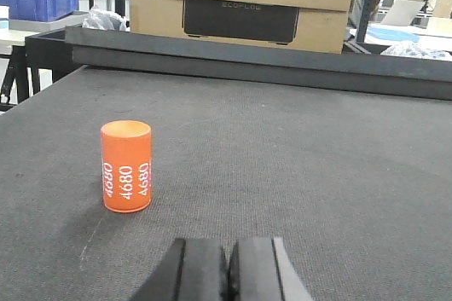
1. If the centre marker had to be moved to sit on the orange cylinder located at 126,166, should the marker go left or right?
Left.
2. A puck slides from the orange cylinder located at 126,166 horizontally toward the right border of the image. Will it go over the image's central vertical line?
Yes.
